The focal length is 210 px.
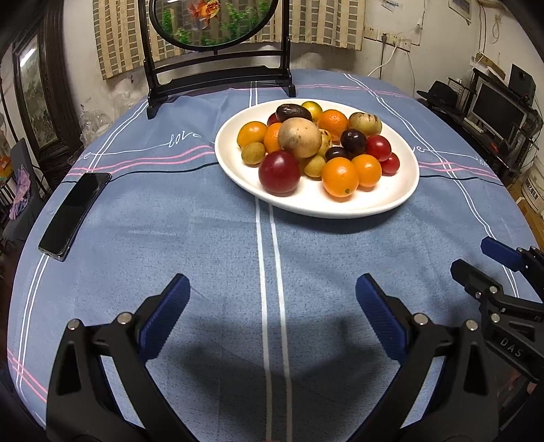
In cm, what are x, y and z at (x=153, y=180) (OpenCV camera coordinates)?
(-15.2, -4.5, 23.6)

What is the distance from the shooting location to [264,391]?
103mm

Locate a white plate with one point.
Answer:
(391, 201)

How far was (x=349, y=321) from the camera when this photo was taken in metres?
0.135

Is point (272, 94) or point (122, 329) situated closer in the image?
point (122, 329)

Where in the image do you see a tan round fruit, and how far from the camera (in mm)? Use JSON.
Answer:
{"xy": [299, 138], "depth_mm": 190}

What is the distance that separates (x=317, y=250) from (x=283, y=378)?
0.109 m

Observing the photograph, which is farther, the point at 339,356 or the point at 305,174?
the point at 305,174

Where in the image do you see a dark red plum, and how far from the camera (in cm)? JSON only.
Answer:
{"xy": [279, 173], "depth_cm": 18.7}

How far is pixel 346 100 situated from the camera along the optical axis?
399 mm

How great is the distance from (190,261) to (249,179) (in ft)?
0.348

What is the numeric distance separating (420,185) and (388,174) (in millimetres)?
52

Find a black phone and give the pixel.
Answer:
(75, 215)

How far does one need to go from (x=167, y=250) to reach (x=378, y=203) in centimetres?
21.3

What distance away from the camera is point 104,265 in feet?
0.522

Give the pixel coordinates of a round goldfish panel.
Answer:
(214, 22)

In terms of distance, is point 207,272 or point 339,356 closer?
point 339,356

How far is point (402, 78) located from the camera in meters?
0.913

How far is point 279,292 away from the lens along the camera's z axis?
152mm

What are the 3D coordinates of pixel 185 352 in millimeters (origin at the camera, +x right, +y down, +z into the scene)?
(-62, 99, 118)

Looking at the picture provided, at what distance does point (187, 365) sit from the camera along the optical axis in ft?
0.367

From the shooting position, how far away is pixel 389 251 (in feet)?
0.561
